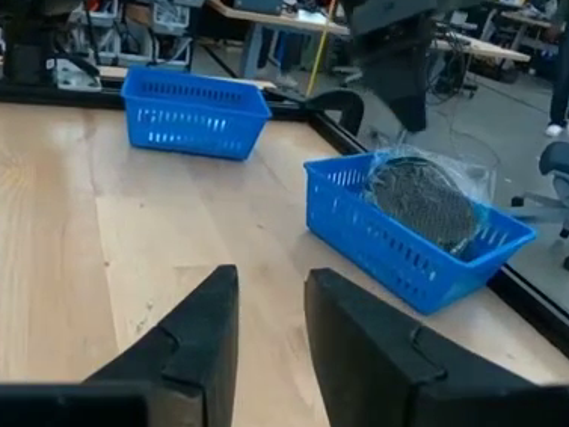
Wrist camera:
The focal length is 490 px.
[request] What is the true 3D distance from the spot at pixel (536, 208) to the spot at pixel (86, 393)? A rough figure will do. Spell it out.
[reply] three hundred four centimetres
[request] What is the true 3D distance from the spot at pixel (222, 59) to the spot at pixel (147, 36)? A rough figure will do. Spell it out.
[reply] fifty-one centimetres
[request] What is the true 3D distance from the spot at pixel (366, 213) to the spot at pixel (518, 154)? A rough figure will do. Spell it out.
[reply] three hundred fifty-six centimetres
[request] what depth is the spot at pixel (518, 154) at
A rough figure will do. Spell it out.
[reply] three hundred fifty-eight centimetres
